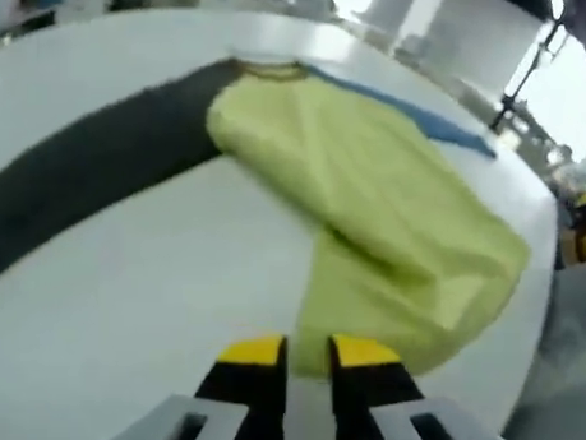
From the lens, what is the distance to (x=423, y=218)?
8.89 inches

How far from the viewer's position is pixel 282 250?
16.6cm

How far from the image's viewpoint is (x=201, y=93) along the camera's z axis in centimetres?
26.4

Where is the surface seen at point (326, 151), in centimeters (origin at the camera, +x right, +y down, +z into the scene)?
(3.1, -6.5, 24.9)

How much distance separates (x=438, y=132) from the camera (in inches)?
16.08

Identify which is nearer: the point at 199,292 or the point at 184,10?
the point at 199,292

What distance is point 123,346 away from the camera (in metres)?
0.102

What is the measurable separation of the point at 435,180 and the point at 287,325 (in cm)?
24.5

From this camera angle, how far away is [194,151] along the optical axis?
201mm

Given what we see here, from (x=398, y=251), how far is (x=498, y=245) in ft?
0.568

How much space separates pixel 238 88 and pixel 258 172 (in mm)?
150

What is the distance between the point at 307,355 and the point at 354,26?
324.9 cm

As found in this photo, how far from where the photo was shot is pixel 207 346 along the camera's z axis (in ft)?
0.383

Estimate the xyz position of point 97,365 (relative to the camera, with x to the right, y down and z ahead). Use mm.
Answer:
(-94, 68, 90)

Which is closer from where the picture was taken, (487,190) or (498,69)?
(487,190)

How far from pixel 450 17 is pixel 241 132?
17.511ft

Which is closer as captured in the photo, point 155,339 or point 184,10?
point 155,339

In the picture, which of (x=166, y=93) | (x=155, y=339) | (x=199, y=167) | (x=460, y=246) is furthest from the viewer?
(x=166, y=93)

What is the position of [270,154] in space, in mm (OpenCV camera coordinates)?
(-19, -52, 215)

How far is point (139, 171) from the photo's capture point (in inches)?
6.80

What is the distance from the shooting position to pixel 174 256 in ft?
0.468

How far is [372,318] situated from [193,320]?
3.79 inches

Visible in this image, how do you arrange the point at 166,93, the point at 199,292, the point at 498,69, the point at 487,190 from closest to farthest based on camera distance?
the point at 199,292
the point at 166,93
the point at 487,190
the point at 498,69
